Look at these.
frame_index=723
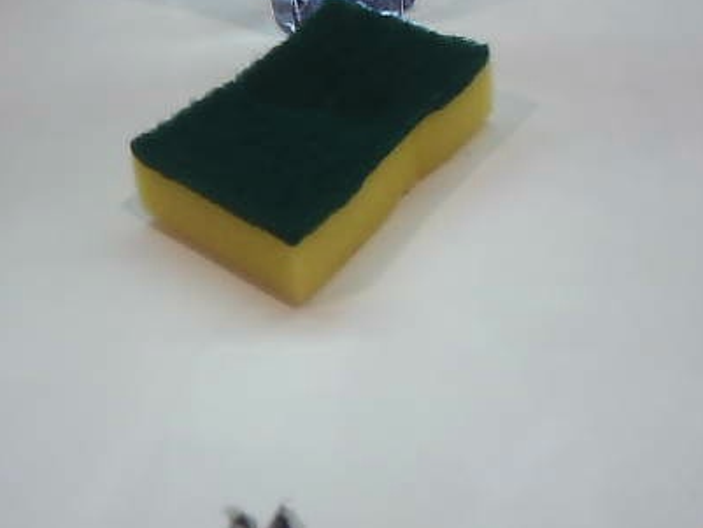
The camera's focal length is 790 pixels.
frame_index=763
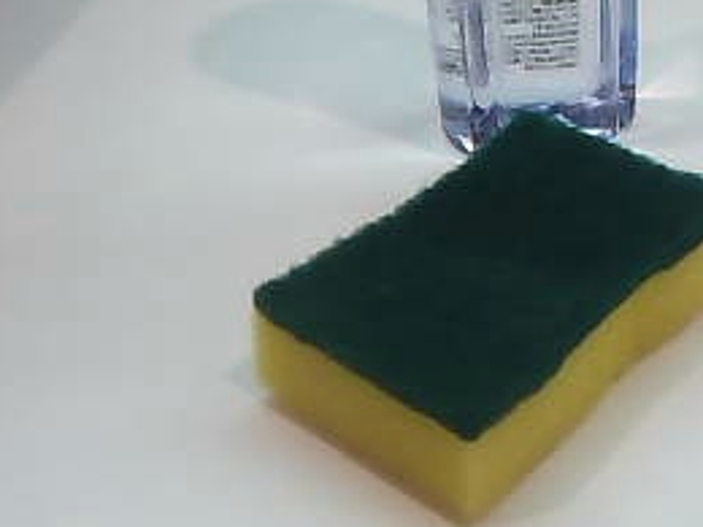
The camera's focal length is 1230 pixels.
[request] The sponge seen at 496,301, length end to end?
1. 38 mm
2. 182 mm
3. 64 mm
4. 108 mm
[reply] 4.
